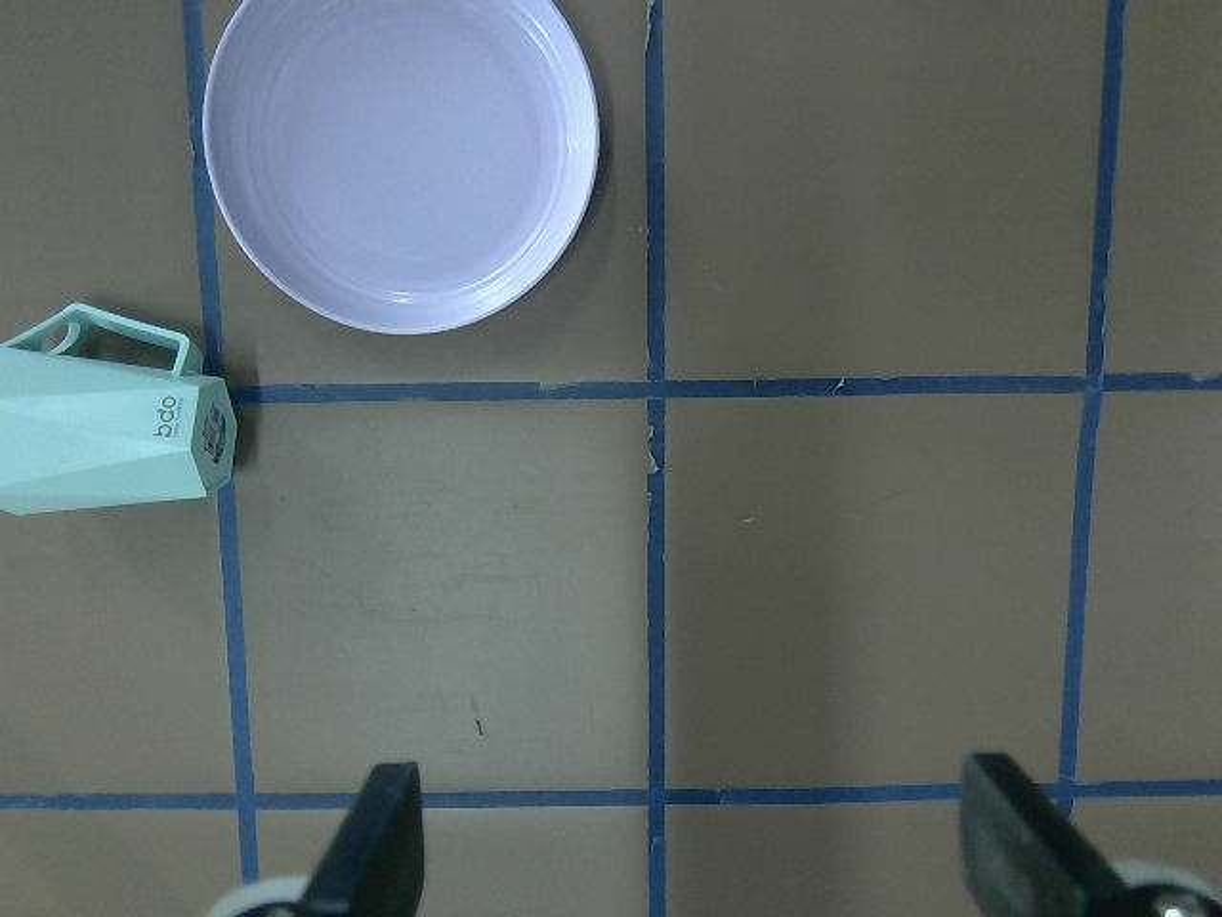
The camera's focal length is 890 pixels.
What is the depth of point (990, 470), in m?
0.494
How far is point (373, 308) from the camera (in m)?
0.465
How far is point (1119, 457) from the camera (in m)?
0.493
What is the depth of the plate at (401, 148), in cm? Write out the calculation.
Real size ≈ 19.6 cm
Edges: (209, 167), (594, 167)
Size in pixels = 594 − 209 = 385 px
Distance from the camera = focal length × real size / size in pixels = 890 × 19.6 / 385 = 45.3 cm
